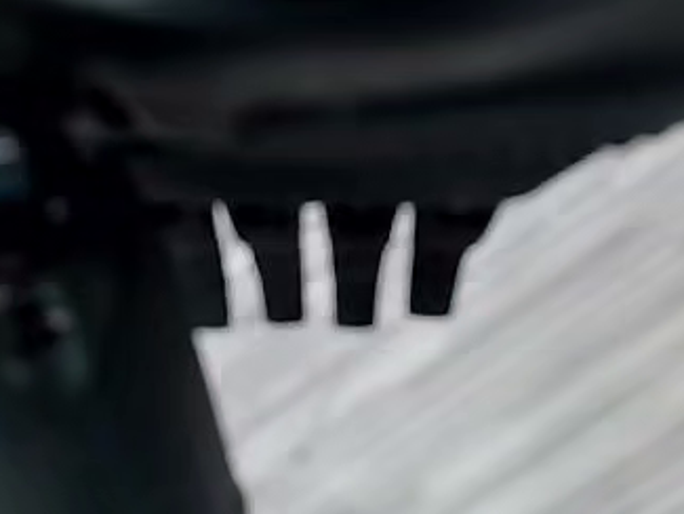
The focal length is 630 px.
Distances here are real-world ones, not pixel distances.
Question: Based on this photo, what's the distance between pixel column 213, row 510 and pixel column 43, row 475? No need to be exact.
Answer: 1 in

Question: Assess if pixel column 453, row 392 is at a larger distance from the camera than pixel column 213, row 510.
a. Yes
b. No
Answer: a.

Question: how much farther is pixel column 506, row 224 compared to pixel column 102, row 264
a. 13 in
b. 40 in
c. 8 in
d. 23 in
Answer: d.

